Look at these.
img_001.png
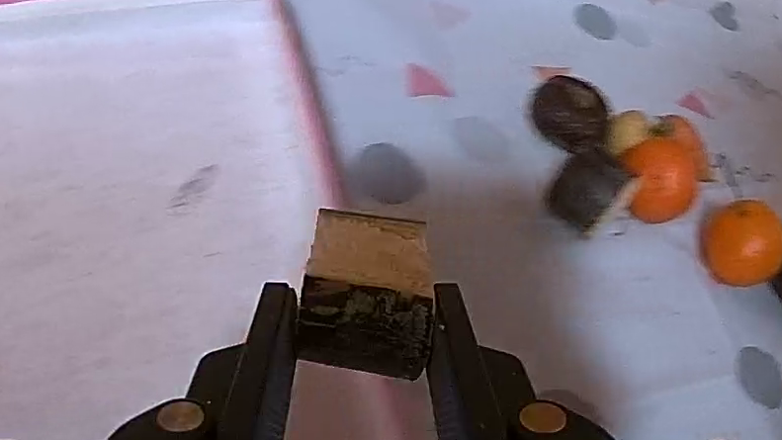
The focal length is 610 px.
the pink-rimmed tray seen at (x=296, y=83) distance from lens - 23.7 cm
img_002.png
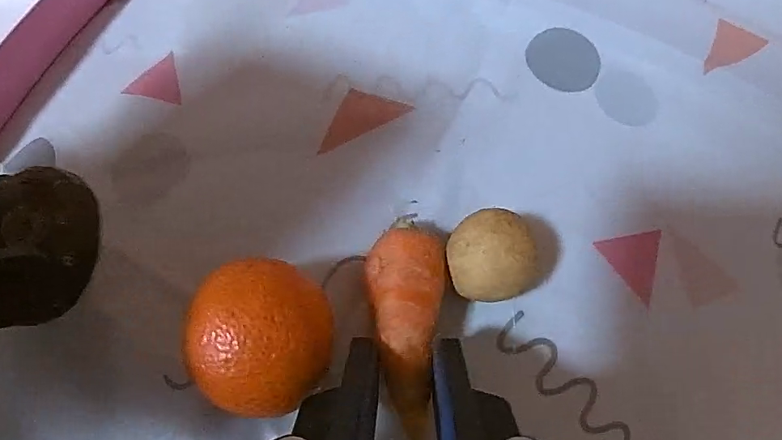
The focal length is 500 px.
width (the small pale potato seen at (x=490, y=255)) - 2.5 cm
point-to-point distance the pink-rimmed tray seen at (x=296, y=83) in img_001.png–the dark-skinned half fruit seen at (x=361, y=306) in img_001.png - 14.0 cm
